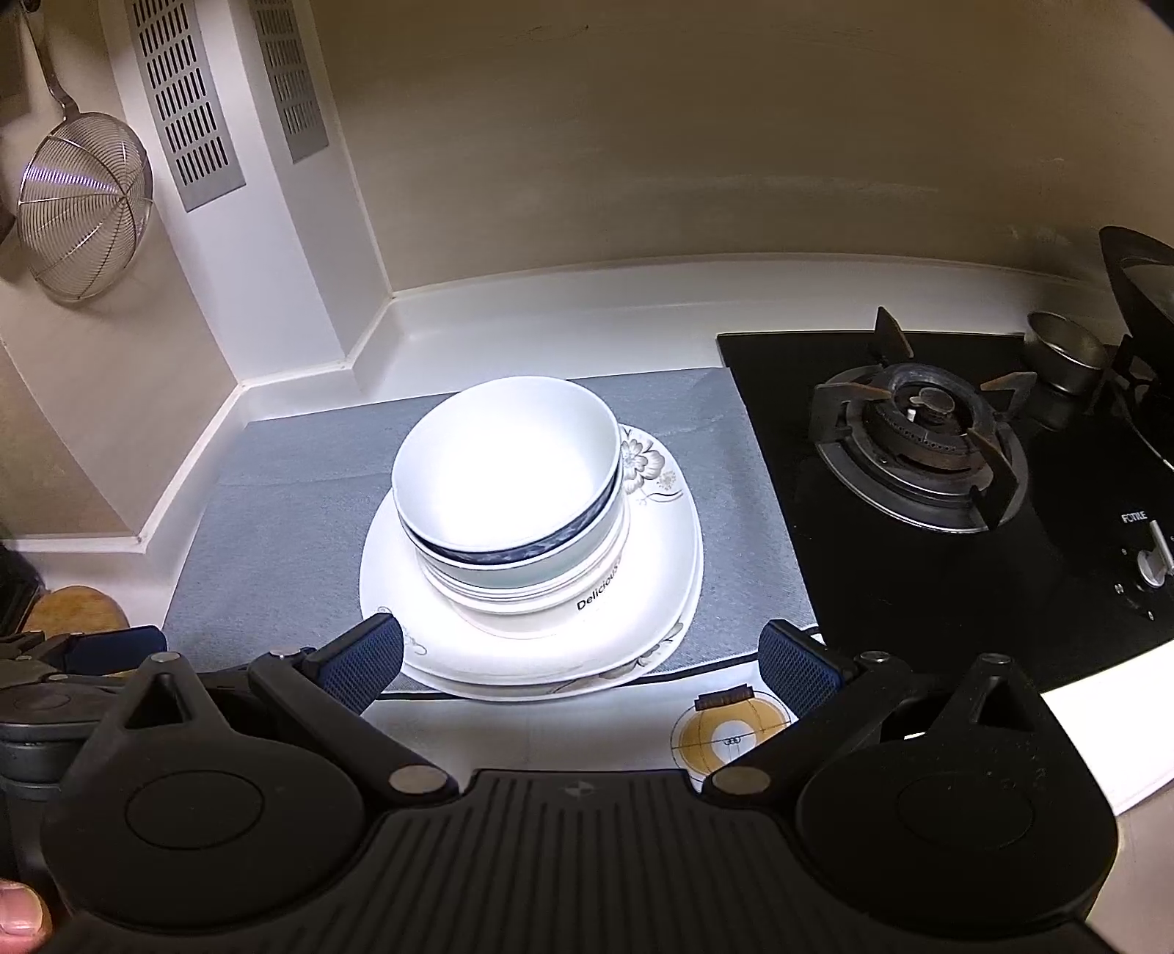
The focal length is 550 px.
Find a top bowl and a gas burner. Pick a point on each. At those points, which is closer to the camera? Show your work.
Top bowl: at (511, 459), depth: about 29.4 cm
Gas burner: at (910, 435), depth: about 35.6 cm
Depths: 29.4 < 35.6
Closer: top bowl
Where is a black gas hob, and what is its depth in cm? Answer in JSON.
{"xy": [952, 574], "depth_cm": 30.9}
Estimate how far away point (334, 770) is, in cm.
5.6
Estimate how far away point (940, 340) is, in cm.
49.7
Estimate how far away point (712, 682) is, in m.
0.291
